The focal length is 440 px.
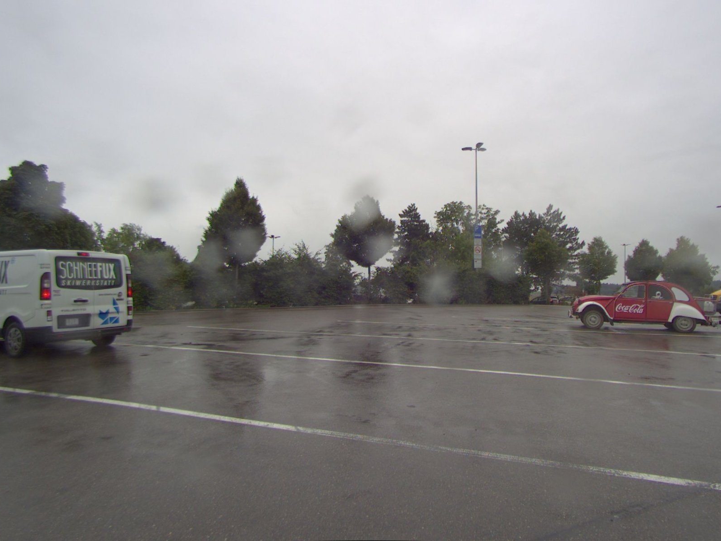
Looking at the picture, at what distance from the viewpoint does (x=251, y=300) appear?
23.6 m

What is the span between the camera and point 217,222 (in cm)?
2264

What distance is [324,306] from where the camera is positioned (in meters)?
25.0

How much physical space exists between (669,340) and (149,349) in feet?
68.4

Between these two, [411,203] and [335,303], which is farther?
[411,203]

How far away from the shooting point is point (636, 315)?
13372 millimetres

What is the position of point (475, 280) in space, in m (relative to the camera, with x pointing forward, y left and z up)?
(29.30, -7.61, -0.66)

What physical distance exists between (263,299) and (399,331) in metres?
8.54

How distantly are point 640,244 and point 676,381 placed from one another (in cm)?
2954

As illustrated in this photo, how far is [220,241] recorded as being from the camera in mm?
22569

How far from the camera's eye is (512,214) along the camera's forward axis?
5797 cm

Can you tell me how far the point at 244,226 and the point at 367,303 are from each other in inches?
333

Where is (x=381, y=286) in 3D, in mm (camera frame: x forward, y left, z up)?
(26598, -1256, -949)

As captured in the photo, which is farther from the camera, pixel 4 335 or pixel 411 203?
pixel 411 203

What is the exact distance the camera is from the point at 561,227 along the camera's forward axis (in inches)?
2194

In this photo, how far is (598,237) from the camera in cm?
3533

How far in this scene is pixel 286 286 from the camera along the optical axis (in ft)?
78.9

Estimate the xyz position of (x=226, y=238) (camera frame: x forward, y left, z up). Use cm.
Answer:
(2259, 674, 154)

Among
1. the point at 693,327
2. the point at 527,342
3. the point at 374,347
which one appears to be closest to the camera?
the point at 527,342

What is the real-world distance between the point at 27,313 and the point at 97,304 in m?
1.07

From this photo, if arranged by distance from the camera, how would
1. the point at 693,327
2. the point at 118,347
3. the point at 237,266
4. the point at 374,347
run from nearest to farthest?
the point at 118,347
the point at 693,327
the point at 237,266
the point at 374,347

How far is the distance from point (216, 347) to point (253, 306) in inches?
113

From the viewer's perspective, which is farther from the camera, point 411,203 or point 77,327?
point 411,203
